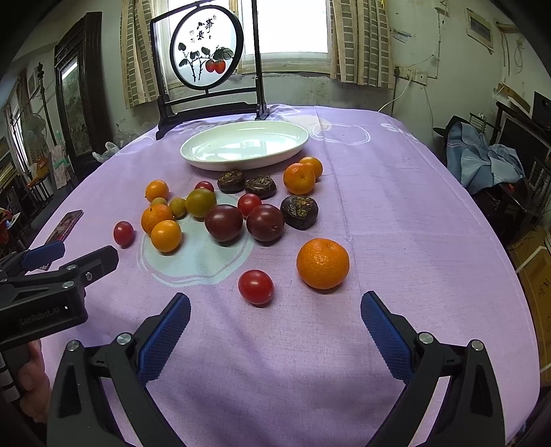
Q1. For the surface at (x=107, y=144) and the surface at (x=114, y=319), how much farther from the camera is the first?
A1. ~76.2cm.

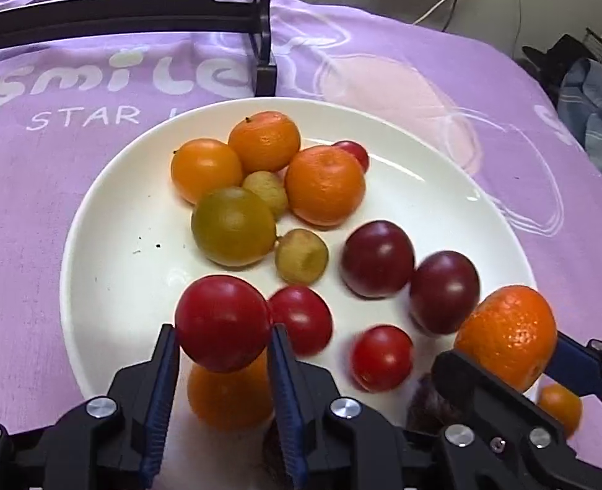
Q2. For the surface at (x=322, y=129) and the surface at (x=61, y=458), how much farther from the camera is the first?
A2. ~20.0cm.

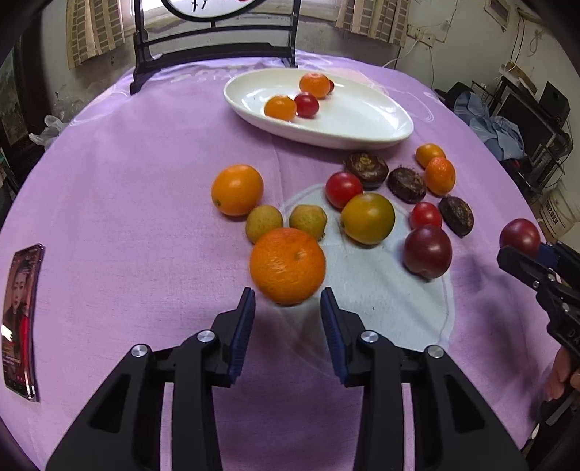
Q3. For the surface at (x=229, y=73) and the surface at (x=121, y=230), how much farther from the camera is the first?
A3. ~18.8cm.

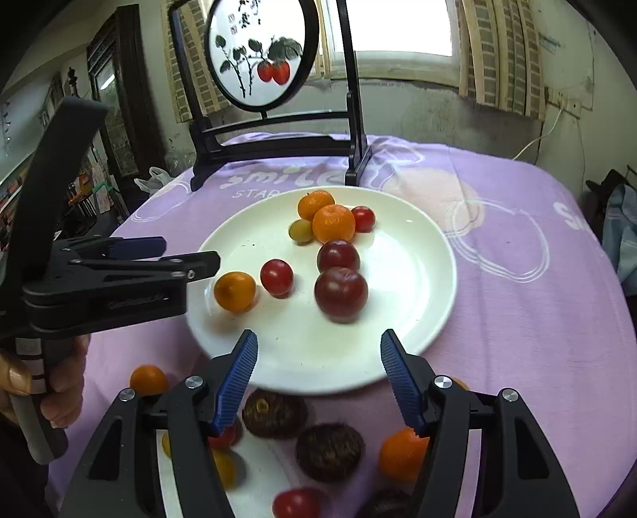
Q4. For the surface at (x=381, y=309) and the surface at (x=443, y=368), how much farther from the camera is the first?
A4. ~4.0cm.

